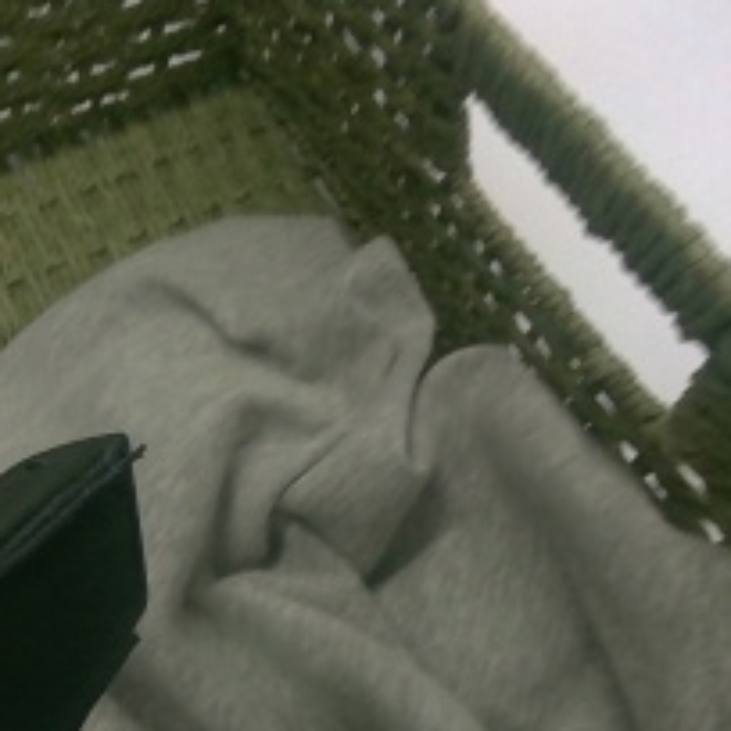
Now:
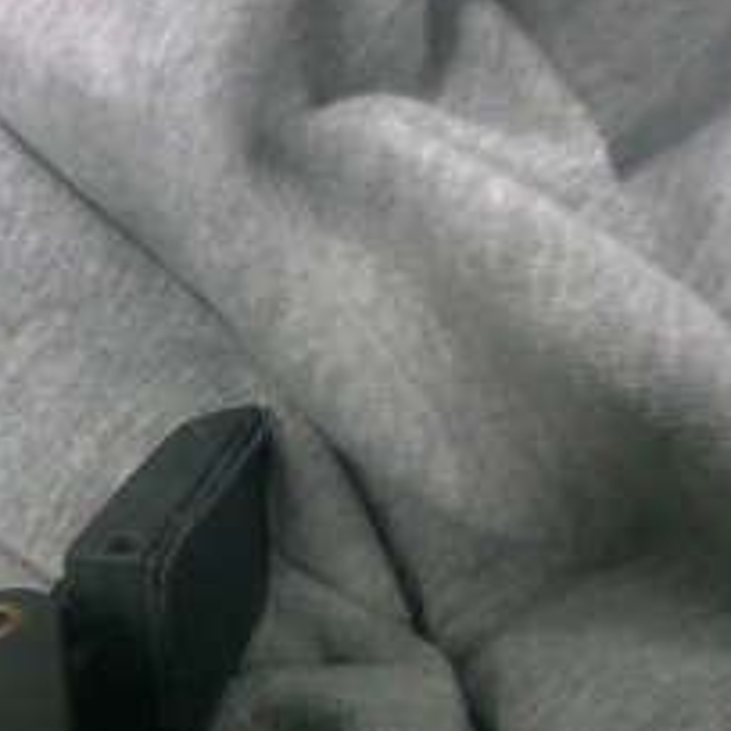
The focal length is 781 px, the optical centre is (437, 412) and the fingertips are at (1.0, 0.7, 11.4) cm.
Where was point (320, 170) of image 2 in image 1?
[217, 611]
